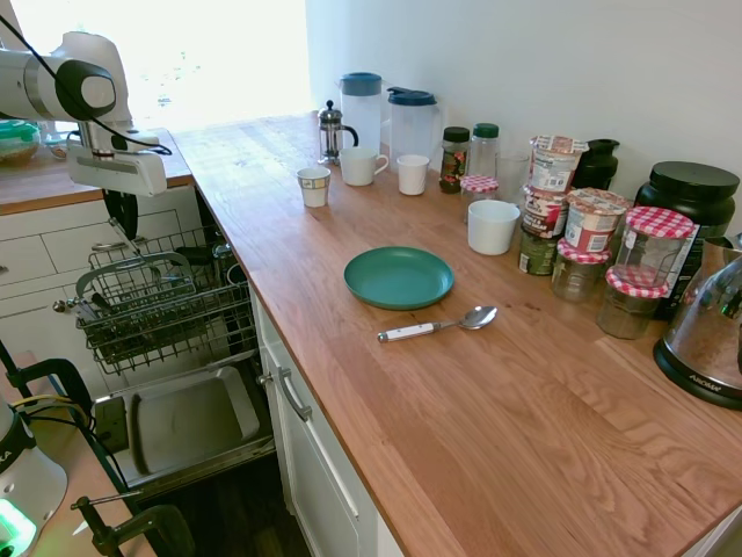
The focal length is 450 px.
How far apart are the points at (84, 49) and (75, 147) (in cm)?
19.4
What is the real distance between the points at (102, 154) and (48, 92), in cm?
15.0
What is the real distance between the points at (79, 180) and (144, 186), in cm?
15.9
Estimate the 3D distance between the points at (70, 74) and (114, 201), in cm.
25.3
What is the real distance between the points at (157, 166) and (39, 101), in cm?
18.6
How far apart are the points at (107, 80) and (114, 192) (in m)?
0.213
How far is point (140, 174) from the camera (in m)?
0.789
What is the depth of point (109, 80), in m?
0.717
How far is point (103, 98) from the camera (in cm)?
70.7
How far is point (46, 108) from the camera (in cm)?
66.6
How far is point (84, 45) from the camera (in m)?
0.699
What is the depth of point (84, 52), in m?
0.692
